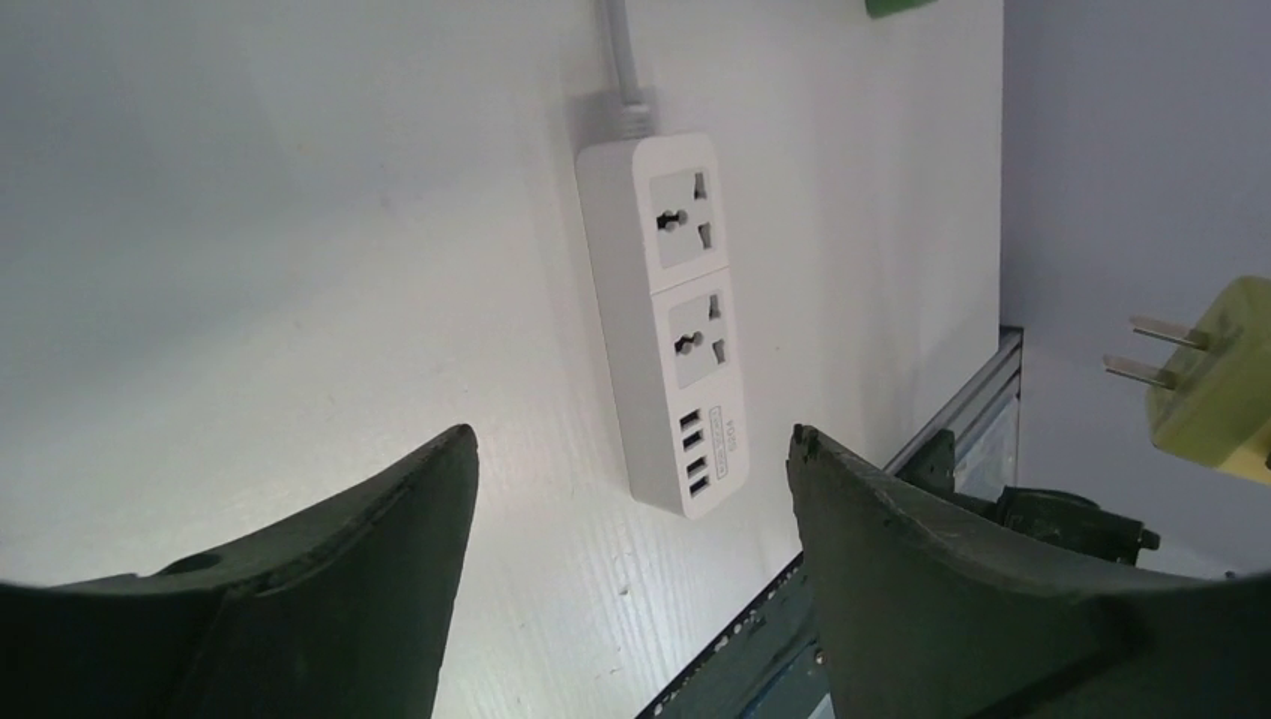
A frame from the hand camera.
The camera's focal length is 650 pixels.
Working right-to-left across the frame, which of the plug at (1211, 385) and the white power strip gets handled last, the white power strip or the plug?

The white power strip

If the white power strip and the plug traded places, would the white power strip then be on the left or right of the plug in the photo?

Right

To get the plug sharp after focusing on the white power strip, would the focus have to move closer in?

Yes

